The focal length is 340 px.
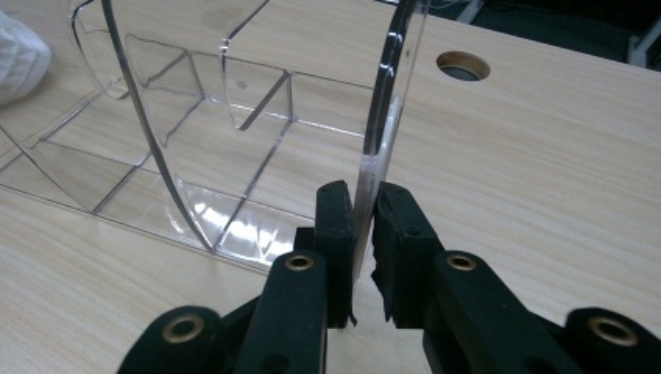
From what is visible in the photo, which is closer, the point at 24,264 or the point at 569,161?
the point at 24,264

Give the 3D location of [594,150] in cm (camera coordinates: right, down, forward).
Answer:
(19.9, -2.7, 25.2)

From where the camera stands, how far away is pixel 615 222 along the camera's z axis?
0.213 m

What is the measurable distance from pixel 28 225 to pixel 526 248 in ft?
0.961

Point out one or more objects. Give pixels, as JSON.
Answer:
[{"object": "thin clear wall", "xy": [385, 117]}]

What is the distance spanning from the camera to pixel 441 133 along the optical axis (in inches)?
10.17

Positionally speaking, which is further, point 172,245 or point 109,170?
point 109,170

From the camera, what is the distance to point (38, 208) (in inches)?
8.05

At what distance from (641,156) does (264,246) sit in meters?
0.281

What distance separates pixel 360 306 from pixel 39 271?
0.565ft

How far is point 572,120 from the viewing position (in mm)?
273

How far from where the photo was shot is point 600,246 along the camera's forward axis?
0.660ft

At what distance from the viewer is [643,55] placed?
153.0 cm

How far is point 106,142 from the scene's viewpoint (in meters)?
0.240

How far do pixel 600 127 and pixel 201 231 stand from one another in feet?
1.017

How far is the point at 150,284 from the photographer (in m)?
0.178

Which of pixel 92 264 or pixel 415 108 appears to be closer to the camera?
pixel 92 264

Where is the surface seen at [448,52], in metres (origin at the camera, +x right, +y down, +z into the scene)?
(0.117, -0.132, 0.333)
